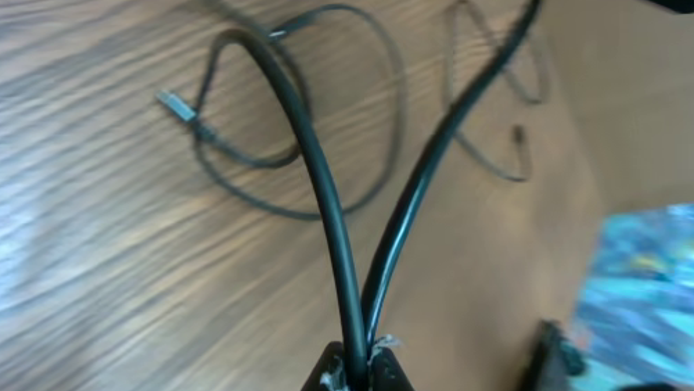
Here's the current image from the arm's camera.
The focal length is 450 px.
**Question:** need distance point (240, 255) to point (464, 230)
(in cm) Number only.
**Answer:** 27.6

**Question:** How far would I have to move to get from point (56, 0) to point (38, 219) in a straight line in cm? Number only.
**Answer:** 12.3

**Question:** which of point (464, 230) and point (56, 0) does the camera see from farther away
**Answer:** point (464, 230)

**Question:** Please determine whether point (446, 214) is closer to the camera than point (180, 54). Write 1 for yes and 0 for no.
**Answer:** 0

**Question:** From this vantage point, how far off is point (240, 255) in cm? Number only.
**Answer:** 29.8

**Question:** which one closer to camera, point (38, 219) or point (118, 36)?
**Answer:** point (38, 219)

